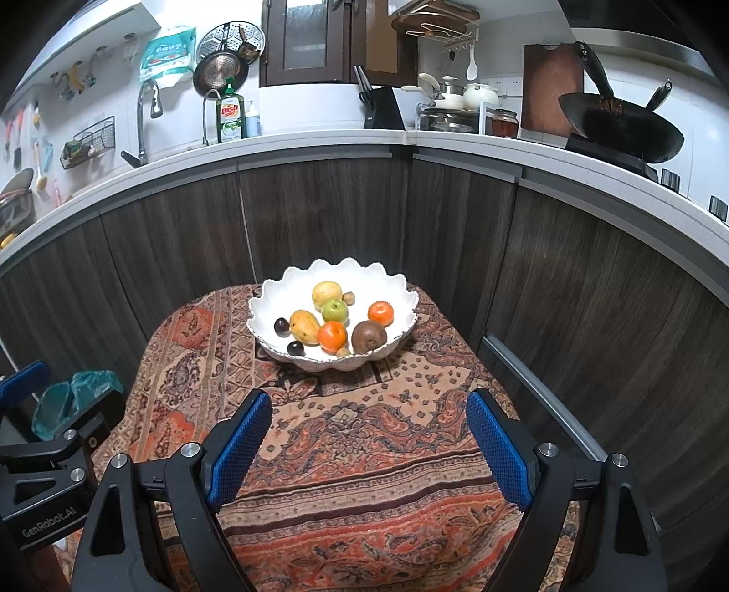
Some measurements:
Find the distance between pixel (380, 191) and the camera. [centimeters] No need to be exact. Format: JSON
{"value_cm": 72}
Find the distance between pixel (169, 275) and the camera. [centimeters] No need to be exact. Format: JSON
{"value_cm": 61}
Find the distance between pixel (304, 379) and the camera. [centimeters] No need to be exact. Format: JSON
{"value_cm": 40}
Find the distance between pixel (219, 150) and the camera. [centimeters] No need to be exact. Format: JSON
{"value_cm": 48}
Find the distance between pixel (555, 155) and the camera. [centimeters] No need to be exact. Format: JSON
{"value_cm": 29}
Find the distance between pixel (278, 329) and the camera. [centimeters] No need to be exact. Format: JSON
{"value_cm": 46}
